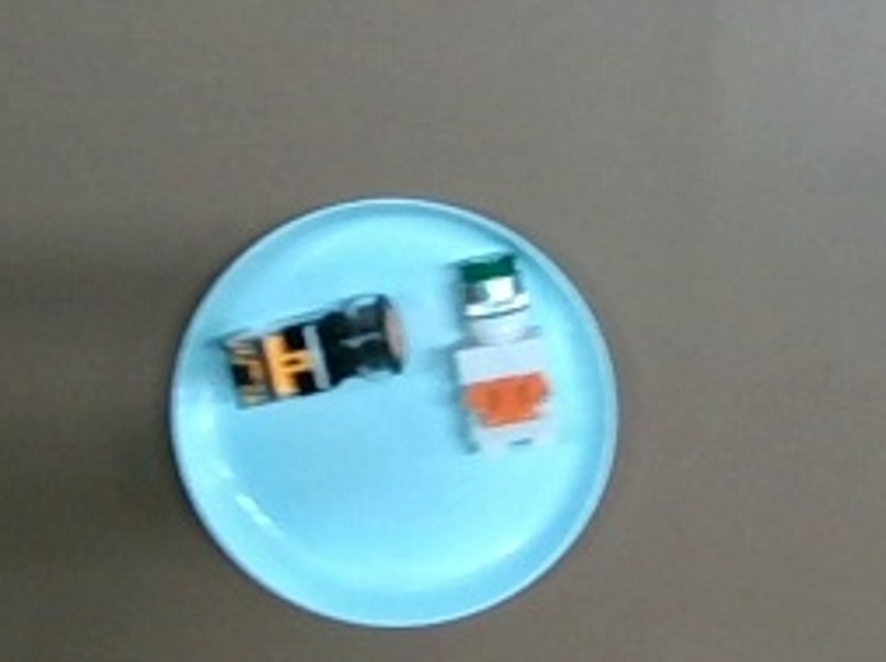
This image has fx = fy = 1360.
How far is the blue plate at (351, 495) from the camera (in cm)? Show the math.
Physical size: about 18.6 cm
Opposite edges: (173, 413), (614, 413)
Size in the image = 614 - 173 = 441 px
Distance from the camera = focal length * physical size / size in the image = 1360 * 18.6 / 441 = 57.4 cm
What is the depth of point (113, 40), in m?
0.567
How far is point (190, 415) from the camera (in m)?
0.571
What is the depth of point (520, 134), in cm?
57.7
